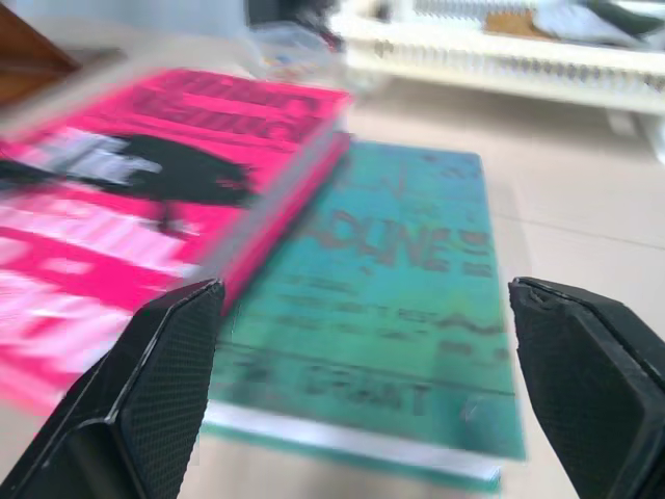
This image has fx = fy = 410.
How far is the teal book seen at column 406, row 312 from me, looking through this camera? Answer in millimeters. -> Roughly 191 millimeters
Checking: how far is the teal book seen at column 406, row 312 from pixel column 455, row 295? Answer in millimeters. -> Roughly 28 millimeters
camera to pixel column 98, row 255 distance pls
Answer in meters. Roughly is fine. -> Roughly 0.16 meters
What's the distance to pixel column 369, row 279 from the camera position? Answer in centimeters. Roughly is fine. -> Roughly 21 centimeters
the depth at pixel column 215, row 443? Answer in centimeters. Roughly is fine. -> Roughly 17 centimeters
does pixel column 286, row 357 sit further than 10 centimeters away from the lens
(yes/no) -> Yes
